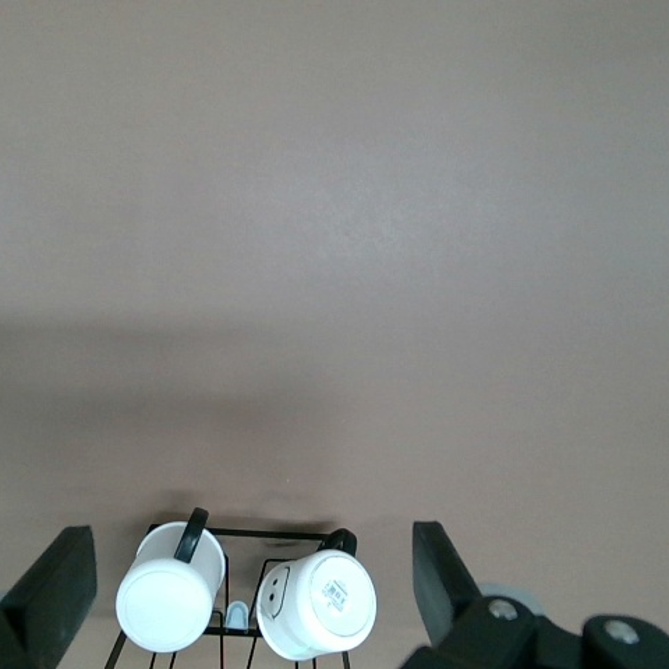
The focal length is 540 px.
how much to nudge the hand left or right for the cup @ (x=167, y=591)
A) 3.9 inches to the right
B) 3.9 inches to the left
B
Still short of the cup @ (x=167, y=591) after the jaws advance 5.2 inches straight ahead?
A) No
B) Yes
B
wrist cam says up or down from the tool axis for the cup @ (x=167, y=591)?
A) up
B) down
B
